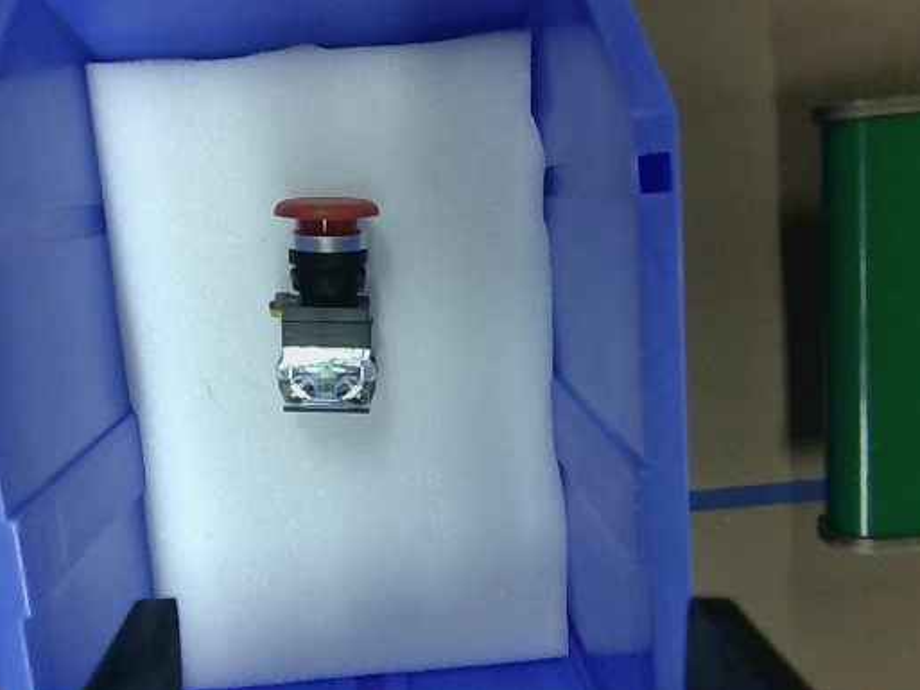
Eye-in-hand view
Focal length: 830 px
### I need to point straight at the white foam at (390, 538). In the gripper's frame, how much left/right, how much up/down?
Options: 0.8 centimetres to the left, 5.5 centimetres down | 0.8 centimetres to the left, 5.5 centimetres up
0.8 centimetres to the left, 5.5 centimetres down

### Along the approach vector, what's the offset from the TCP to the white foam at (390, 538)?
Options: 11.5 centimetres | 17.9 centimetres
17.9 centimetres

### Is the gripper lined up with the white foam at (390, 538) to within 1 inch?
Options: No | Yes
No

